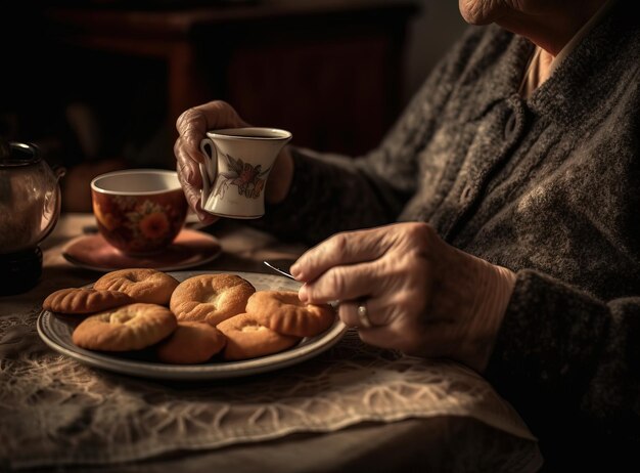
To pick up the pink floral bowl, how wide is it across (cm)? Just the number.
9.3
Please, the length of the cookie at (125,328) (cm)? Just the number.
7.7
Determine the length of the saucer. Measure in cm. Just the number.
15.5
